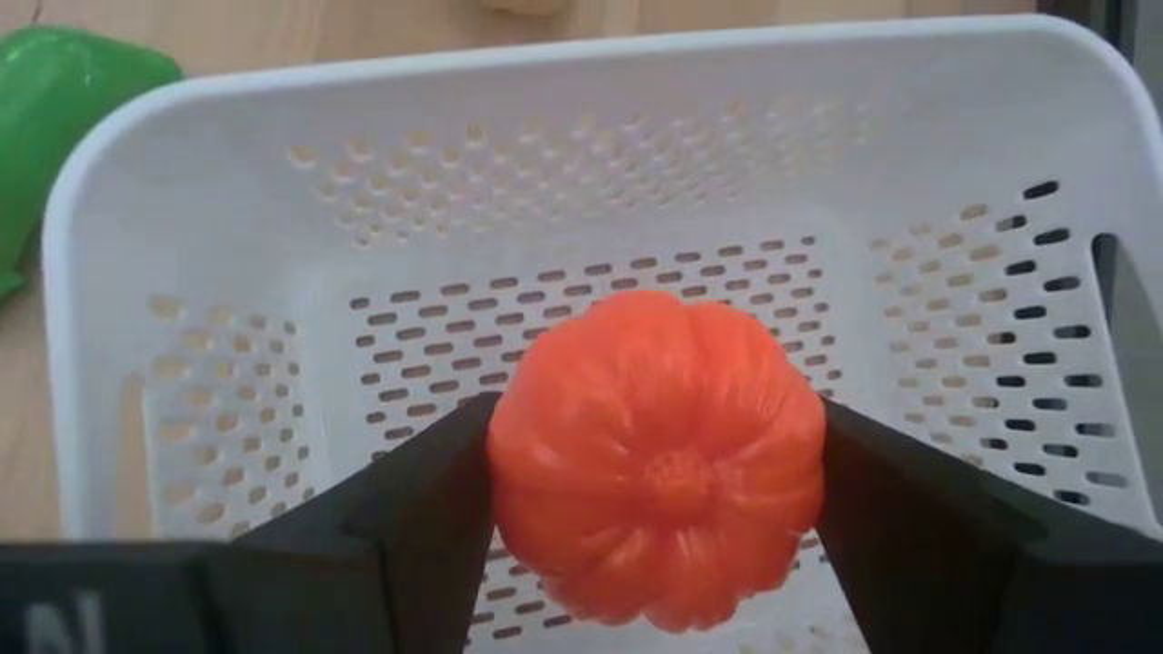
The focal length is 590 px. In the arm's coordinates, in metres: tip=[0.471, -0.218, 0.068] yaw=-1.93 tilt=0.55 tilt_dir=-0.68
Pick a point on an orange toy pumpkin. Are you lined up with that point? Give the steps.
Orange toy pumpkin: at (656, 429)
Spot straight below the gripper: (636, 423)
Error right in the picture ≈ -0.004 m
Error up in the picture ≈ 0.000 m
Picture right, in the arm's axes = (cos(yaw), sin(yaw)) = (cos(-1.93), sin(-1.93)) = (-0.352, -0.936)
Picture up, in the arm's axes = (-sin(yaw), cos(yaw)) = (0.936, -0.352)
Move = error right · picture right + error up · picture up = -0.004 · (-0.352, -0.936) + 0.000 · (0.936, -0.352) = (0.001, 0.004) m
New position = tip + move = (0.471, -0.218) + (0.001, 0.004) = (0.472, -0.214) m
Length of the move = √(0.001² + 0.004²) = 0.004 m
Lined up (within 0.02 m)? 0.004 < 0.02, so yes
